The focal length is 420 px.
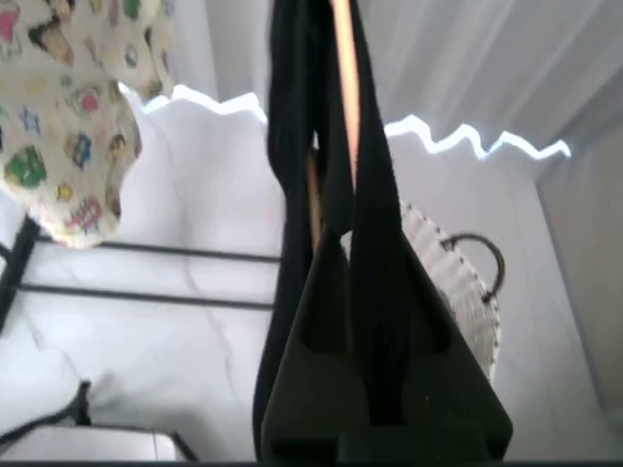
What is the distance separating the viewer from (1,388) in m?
1.029

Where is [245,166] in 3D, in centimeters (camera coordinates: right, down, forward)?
(-21.4, -21.9, 138.9)

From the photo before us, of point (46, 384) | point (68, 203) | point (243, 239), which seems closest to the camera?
point (68, 203)

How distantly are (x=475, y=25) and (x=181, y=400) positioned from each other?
1.270m

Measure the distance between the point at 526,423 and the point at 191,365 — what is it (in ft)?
3.066

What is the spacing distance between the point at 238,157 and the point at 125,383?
744 millimetres

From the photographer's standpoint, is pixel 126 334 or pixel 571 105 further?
pixel 571 105

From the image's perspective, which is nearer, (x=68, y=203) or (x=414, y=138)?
(x=68, y=203)

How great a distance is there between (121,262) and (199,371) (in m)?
0.385

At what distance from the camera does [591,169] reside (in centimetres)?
137.9

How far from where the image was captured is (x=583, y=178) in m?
1.396

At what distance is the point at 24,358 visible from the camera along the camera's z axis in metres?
1.066

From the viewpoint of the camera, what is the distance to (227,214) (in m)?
1.316

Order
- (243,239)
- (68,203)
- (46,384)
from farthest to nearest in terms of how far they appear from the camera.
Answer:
(243,239), (46,384), (68,203)

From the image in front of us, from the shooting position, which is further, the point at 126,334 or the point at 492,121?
the point at 492,121

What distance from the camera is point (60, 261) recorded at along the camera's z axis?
3.911 ft

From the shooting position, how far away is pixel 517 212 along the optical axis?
4.802 ft

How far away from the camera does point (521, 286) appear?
134.0 centimetres

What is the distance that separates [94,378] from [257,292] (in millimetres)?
464

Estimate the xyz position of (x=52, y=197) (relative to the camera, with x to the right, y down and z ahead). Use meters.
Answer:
(-0.320, -0.044, 0.527)

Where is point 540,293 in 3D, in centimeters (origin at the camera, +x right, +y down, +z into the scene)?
(73.8, 19.4, 133.6)

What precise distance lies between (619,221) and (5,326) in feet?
5.675

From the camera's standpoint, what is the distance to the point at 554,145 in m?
1.557
